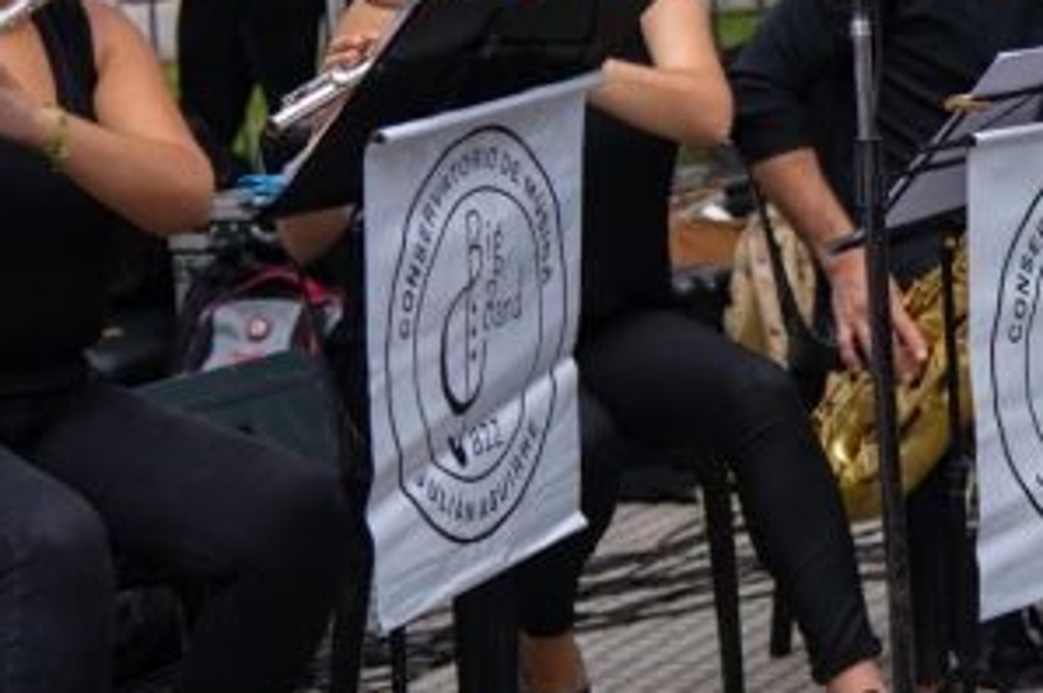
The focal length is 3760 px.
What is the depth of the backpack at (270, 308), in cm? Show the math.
Opposite edges: (182, 306), (341, 306)
Real span ≈ 32.3 cm
Apparent span = 341 - 182 = 159 px
Depth = focal length * real span / apparent span = 3760 * 32.3 / 159 = 763.8 cm
